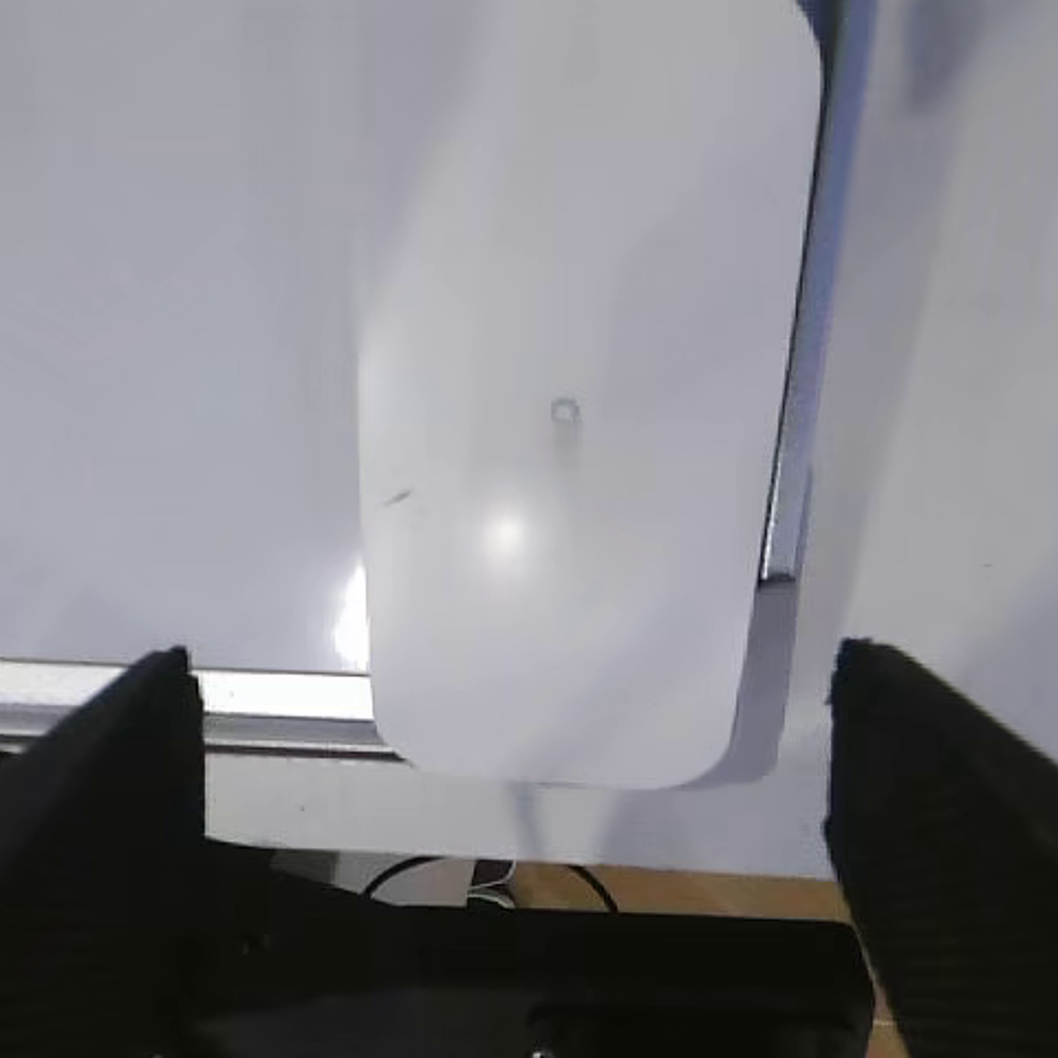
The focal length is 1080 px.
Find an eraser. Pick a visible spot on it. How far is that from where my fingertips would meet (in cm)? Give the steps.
Where the fingertips would meet: at (510, 715), depth: about 12.1 cm
Eraser: at (583, 397), depth: about 15.9 cm
Forward = object depth - fingertip depth = 15.9 - 12.1 = 3.8 cm
Right of the fingertips: about 1.0 cm
Down from the fingertips: about -3.9 cm
Total distance = sqrt(forward^2 + right^2 + down^2) = sqrt(3.8^2 + 1.0^2 + (-3.9)^2) = 5.5 cm
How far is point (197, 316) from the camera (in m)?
0.19
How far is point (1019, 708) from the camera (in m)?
0.23
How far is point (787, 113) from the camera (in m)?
0.15
